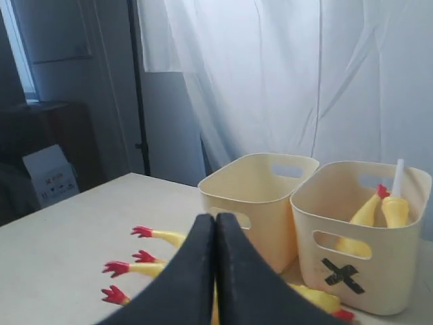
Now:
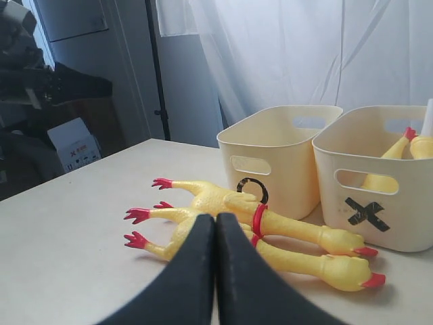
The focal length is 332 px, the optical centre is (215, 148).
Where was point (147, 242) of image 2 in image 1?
[125, 298]
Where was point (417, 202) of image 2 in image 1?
[389, 267]
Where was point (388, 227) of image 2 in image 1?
[363, 291]
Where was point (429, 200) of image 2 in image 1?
[401, 266]
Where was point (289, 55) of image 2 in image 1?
[269, 101]
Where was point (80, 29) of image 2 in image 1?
[63, 56]
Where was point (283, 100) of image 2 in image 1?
[263, 143]
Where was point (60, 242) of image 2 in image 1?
[32, 293]
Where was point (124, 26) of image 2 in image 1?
[109, 57]
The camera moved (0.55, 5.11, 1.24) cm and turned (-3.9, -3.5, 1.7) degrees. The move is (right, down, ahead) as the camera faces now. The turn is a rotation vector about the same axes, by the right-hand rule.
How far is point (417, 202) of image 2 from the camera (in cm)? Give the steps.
Match in image 1: (389, 267)
Lens distortion: small
With the camera's turn undone = (389, 267) rotated by (3.9, 3.5, -1.7) degrees = (415, 240)
Disparity in y = 240 - 202 = 38 px
Pixels from centre = 240 - 148 = 92 px
Depth = (focal length * move down - pixels from centre * move ahead) / disparity = (332 * 5.11 - 92 * 1.24) / 38 = (1696.52 - 114.08) / 38 = 1582.44 / 38 = 41.6 cm
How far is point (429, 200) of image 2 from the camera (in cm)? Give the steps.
Match in image 1: (401, 266)
Lens distortion: small
With the camera's turn undone = (401, 266) rotated by (3.9, 3.5, -1.7) degrees = (427, 239)
Disparity in y = 239 - 200 = 39 px
Pixels from centre = 239 - 148 = 91 px
Depth = (focal length * move down - pixels from centre * move ahead) / disparity = (332 * 5.11 - 91 * 1.24) / 39 = (1696.52 - 112.84) / 39 = 1583.68 / 39 = 40.6 cm
